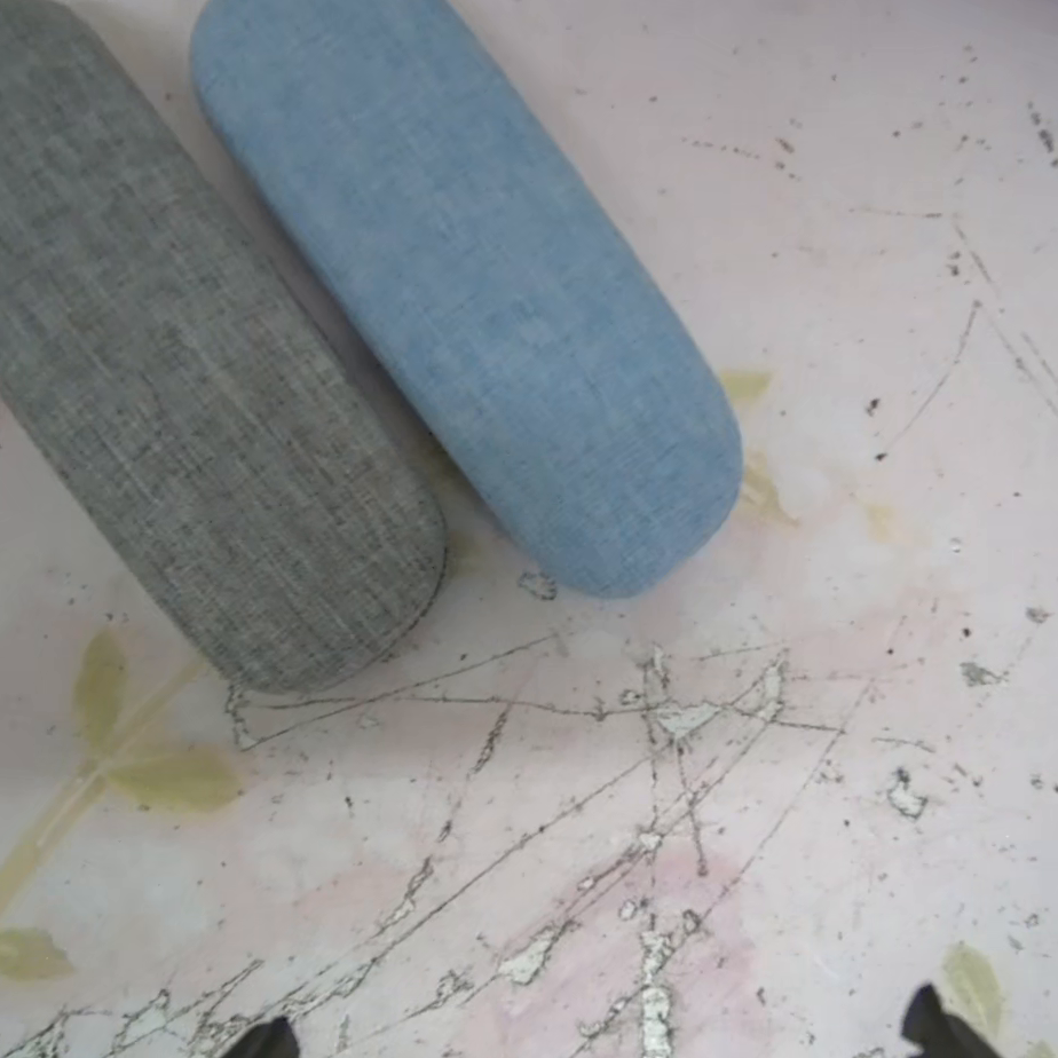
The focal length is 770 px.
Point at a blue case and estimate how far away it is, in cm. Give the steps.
Position in the image: (460, 271)
Opposite edges: (361, 339), (581, 179)
Apparent size = √((581 − 361)² + (339 − 179)²) = 272 px
Real size ≈ 5.9 cm
Depth = focal length × real size / apparent size = 770 × 5.9 / 272 = 16.7 cm
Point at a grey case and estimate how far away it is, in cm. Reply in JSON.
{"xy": [128, 342], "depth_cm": 15.6}
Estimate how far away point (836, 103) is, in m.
0.221
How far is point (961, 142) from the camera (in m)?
0.225
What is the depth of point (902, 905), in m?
0.205
